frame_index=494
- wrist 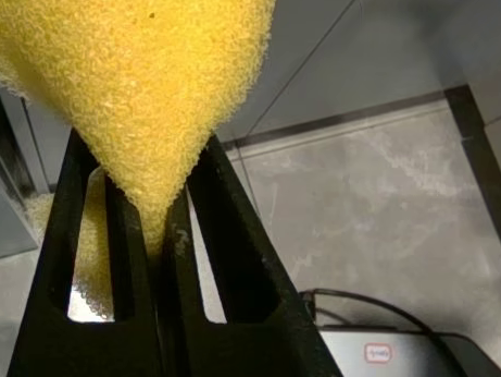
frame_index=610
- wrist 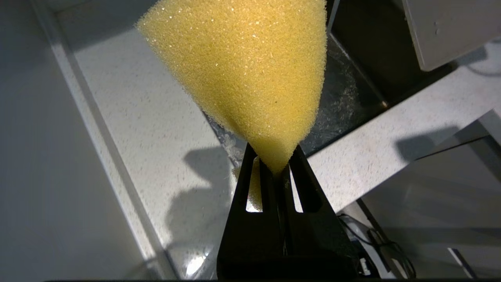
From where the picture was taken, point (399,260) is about 1100 mm away.
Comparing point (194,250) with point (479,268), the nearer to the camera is point (194,250).
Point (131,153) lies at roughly 423 mm from the camera.
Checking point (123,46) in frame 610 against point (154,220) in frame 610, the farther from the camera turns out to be point (123,46) in frame 610.
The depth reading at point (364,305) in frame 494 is 1132 mm.
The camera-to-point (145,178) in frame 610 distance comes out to 410 mm.
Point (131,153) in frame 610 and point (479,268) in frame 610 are 980 mm apart.
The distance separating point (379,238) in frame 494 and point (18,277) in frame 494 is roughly 564 mm.
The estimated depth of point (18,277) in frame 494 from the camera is 1071 mm.
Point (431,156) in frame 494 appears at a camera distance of 1219 mm.
